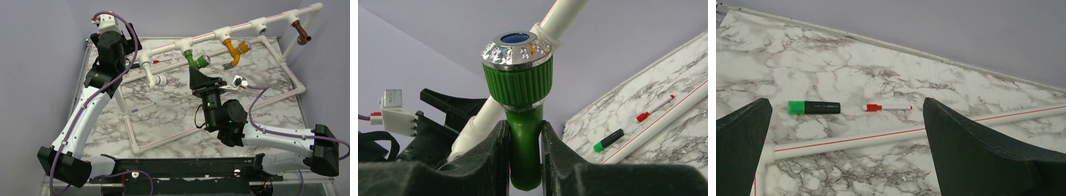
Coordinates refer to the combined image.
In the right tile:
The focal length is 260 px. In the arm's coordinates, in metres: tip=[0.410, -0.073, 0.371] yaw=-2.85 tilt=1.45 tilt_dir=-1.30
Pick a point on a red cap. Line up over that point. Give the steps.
Red cap: pixel (872, 107)
Where the gripper would land: (812, 190)
Offset right in the picture ~ 0.111 m
Offset up in the picture ~ 0.164 m
Picture right, in the arm's axes = (cos(yaw), sin(yaw)) = (cos(-2.85), sin(-2.85)) = (-0.958, -0.287)
Picture up, in the arm's axes = (-sin(yaw), cos(yaw)) = (0.287, -0.958)
Move = offset right * picture right + offset up * picture up = 0.111 * (-0.958, -0.287) + 0.164 * (0.287, -0.958) = (-0.059, -0.189) m
Goal = tip + move = (0.410, -0.073) + (-0.059, -0.189) = (0.351, -0.262) m
Distance to move = sqrt((-0.059)**2 + (-0.189)**2) = 0.198 m
Lined up already (within 0.02 m)? 0.198 >= 0.02, so no
